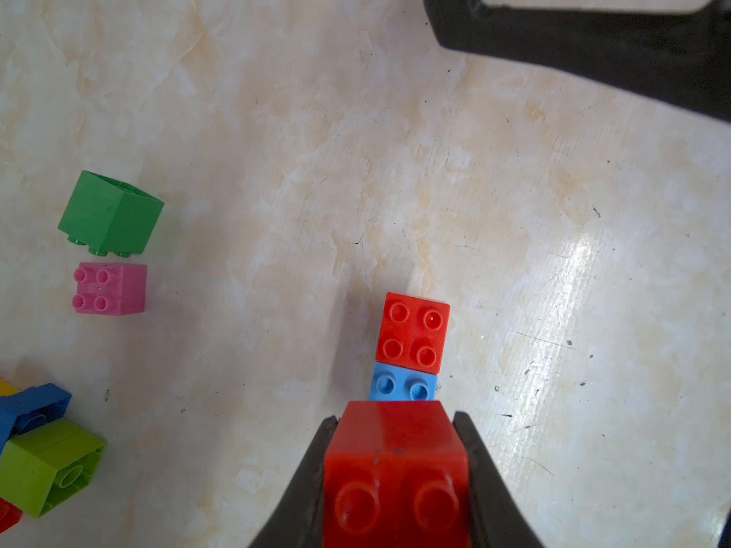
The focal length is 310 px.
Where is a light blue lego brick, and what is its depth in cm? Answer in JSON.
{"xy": [396, 383], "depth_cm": 14.8}
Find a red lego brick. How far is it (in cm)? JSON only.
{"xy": [396, 457], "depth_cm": 6.6}
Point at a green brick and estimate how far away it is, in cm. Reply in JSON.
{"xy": [110, 215], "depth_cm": 18.9}
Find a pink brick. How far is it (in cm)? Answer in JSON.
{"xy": [110, 293], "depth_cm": 20.1}
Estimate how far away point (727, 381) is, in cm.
19.3
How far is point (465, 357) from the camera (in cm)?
20.4
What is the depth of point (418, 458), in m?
0.066
